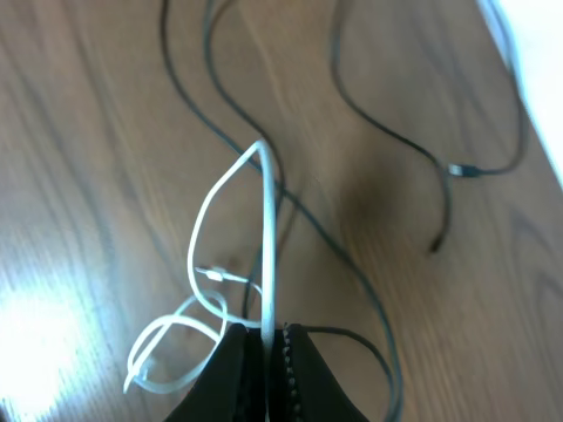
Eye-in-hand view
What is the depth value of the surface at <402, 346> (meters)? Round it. 0.45
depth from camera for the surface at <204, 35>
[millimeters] 441
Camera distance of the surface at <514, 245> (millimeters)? 517
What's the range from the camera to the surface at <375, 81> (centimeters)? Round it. 50
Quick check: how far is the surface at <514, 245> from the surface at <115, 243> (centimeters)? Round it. 50
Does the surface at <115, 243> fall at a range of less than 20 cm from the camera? no
